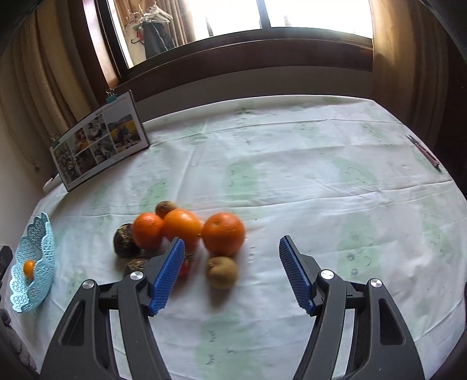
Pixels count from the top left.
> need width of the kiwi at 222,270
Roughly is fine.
Best guess: 1 inch.
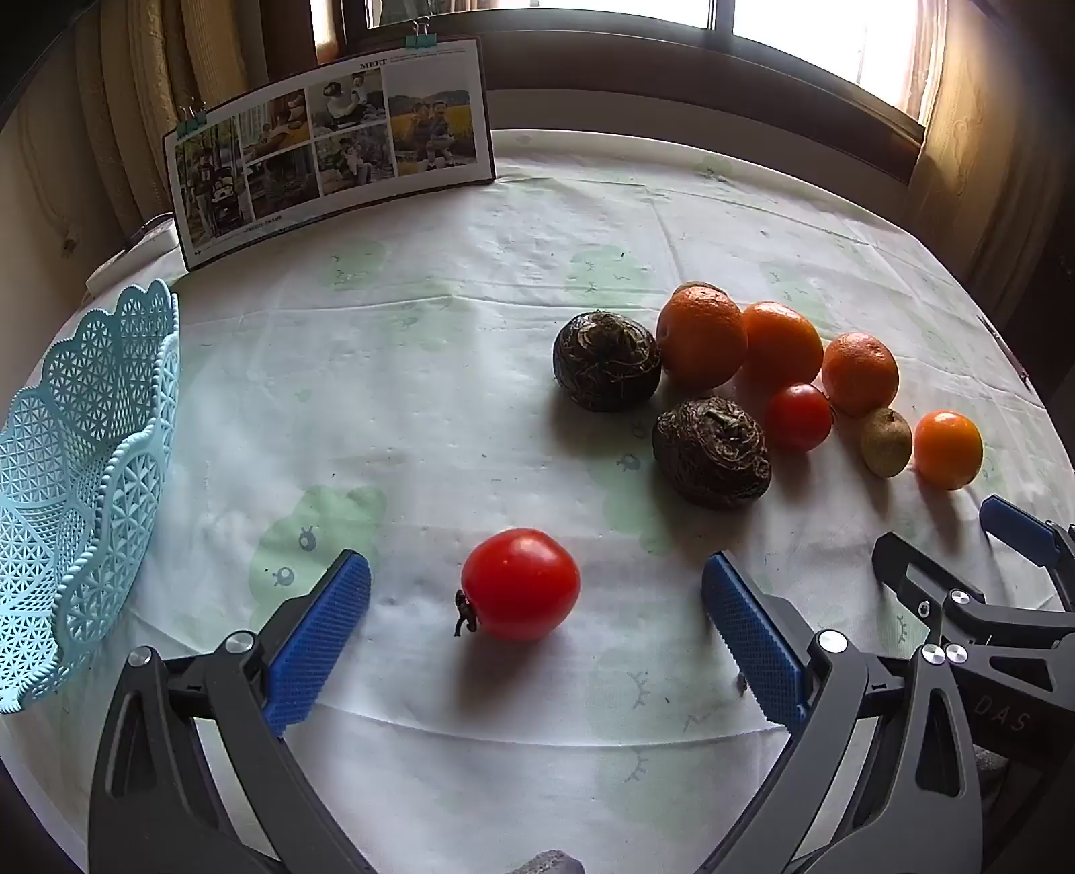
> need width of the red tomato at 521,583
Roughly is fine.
Best guess: 1 inch.
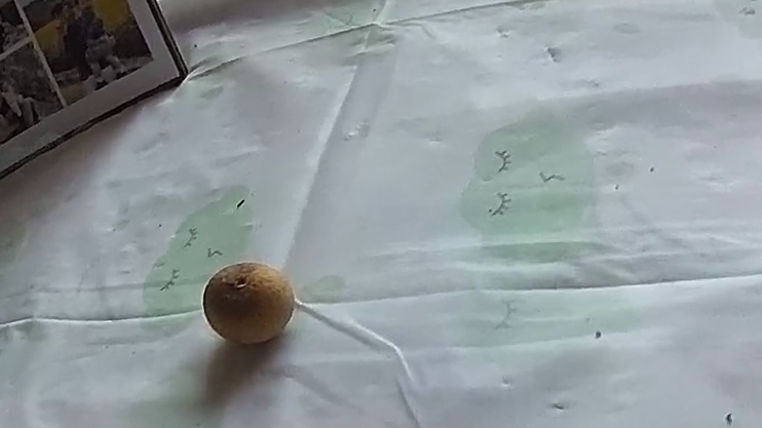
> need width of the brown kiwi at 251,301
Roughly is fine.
Best guess: 1 inch.
